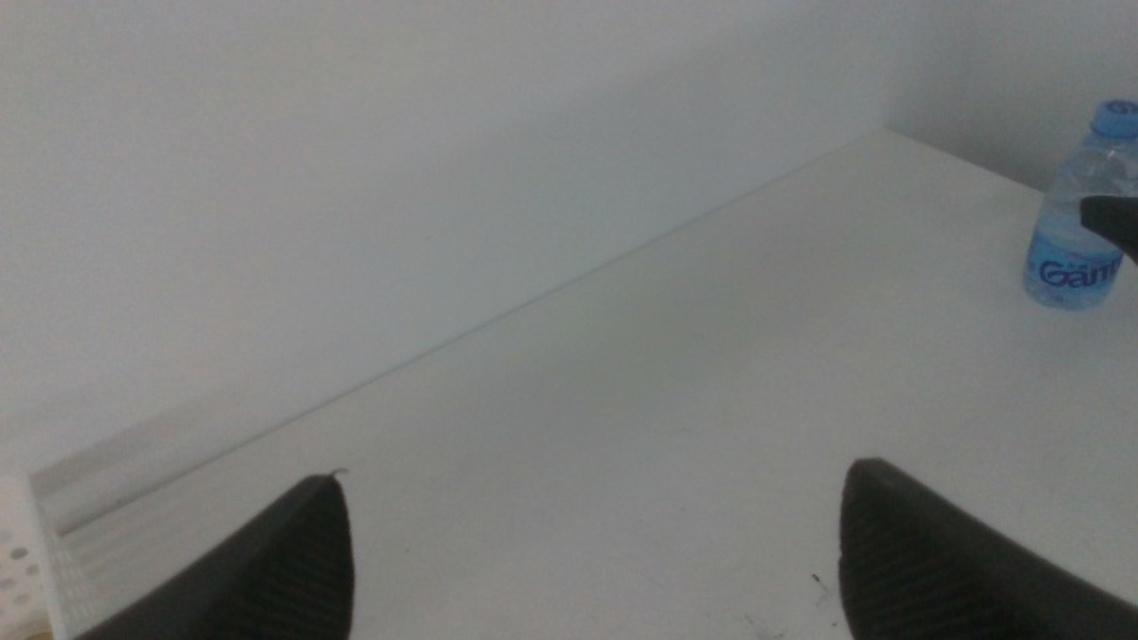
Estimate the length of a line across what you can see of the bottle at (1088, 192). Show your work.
Physical span ≈ 15.9 cm
Edge pixels: (1063, 309), (1109, 102)
Span in pixels = √((1109 - 1063)² + (309 - 102)²) = 212 px
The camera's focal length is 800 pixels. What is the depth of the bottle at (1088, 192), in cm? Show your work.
Depth = focal length · physical span / span in pixels = 800 · 15.9 / 212 = 60.0 cm
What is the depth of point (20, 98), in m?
0.456
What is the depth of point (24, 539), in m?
0.476
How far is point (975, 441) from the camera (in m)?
0.555
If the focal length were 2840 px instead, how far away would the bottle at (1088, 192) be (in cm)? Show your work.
Depth = focal length · physical span / span in pixels = 2840 · 15.9 / 212 = 213.0 cm
